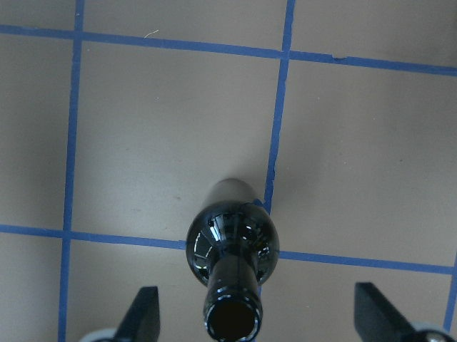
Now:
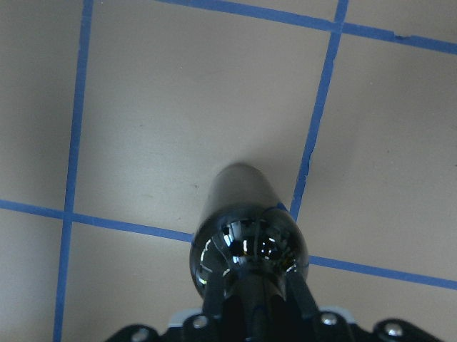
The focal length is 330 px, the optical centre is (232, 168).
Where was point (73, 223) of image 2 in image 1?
[71, 240]
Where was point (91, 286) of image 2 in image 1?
[91, 297]
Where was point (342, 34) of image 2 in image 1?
[289, 60]
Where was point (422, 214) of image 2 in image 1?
[376, 205]
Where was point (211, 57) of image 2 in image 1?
[182, 87]
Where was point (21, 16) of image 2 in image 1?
[20, 65]
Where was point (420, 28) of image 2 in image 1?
[353, 50]
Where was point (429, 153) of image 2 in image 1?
[375, 152]
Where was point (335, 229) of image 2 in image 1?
[303, 225]
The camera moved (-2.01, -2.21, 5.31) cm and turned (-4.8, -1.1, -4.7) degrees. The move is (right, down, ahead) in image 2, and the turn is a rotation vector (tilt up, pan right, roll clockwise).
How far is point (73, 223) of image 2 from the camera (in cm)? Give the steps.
In image 1: (71, 240)
Lens distortion: small
Corrected for the turn = (71, 240) rotated by (4.8, 1.1, 4.7) degrees = (77, 198)
Parallax in y = 198 − 223 = -25 px
Pixels from centre = 198 − 168 = 30 px
Depth = (focal length × move down − pixels from centre × move ahead) / parallax = (330 × (-2.21) − 30 × 5.31) / (-25) = (-729.3 − 159.3) / (-25) = -888.6 / (-25) = 35.5 cm
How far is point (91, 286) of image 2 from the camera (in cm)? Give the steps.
In image 1: (91, 297)
Lens distortion: small
Corrected for the turn = (91, 297) rotated by (4.8, 1.1, 4.7) degrees = (93, 254)
Parallax in y = 254 − 286 = -32 px
Pixels from centre = 254 − 168 = 86 px
Depth = (focal length × move down − pixels from centre × move ahead) / parallax = (330 × (-2.21) − 86 × 5.31) / (-32) = (-729.3 − 456.66) / (-32) = -1185.96 / (-32) = 37.1 cm
